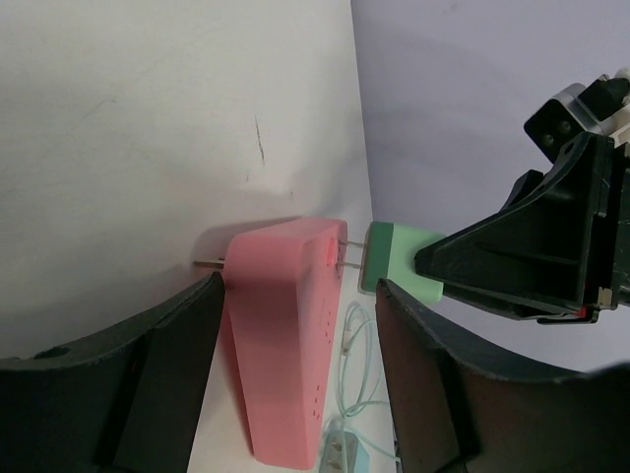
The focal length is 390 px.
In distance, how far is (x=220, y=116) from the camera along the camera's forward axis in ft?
0.616

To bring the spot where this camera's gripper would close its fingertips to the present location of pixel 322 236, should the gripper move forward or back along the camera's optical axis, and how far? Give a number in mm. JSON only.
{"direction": "forward", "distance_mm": 40}

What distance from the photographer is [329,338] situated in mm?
227

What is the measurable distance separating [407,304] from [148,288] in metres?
0.094

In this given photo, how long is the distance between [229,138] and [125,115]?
0.065 m

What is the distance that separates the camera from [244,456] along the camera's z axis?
20.0 centimetres

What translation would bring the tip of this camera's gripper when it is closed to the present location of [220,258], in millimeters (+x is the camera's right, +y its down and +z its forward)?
(-39, -8, 36)

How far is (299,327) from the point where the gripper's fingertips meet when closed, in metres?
0.019

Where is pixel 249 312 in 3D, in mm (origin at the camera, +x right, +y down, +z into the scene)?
(-26, 30, 157)

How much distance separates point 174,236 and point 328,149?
201 millimetres

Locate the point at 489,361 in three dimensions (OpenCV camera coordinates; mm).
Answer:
(33, 23, 73)

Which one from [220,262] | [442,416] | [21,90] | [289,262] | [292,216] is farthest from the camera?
[292,216]

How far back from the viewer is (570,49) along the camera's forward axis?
411mm

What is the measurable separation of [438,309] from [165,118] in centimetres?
49.3

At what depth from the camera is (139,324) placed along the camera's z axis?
93mm

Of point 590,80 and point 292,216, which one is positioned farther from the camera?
point 590,80

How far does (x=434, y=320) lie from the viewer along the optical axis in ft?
0.327

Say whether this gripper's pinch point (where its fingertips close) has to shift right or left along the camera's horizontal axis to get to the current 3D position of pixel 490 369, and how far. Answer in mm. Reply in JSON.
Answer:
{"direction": "right", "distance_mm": 37}

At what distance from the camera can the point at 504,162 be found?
46.8 cm

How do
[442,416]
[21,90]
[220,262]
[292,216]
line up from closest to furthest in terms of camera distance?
[442,416] → [21,90] → [220,262] → [292,216]

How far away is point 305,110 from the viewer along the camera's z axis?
0.946ft

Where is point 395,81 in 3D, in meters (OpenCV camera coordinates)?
(0.103, -0.199, 0.485)

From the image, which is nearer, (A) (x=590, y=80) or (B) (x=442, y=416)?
(B) (x=442, y=416)

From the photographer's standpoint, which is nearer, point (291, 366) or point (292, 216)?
point (291, 366)

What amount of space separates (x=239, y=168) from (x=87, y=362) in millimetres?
149

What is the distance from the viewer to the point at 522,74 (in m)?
0.434

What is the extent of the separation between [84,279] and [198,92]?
0.319ft
